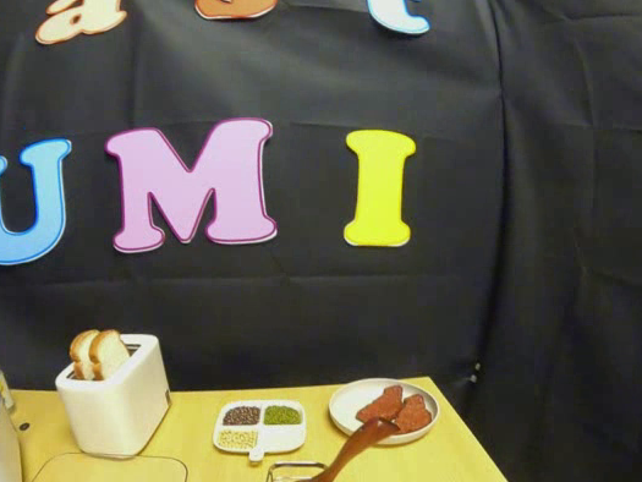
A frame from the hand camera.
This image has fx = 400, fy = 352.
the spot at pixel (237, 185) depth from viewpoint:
82.4 cm
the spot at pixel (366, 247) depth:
89.4 cm
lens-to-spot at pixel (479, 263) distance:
96.1 cm
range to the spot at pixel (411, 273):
92.0 cm
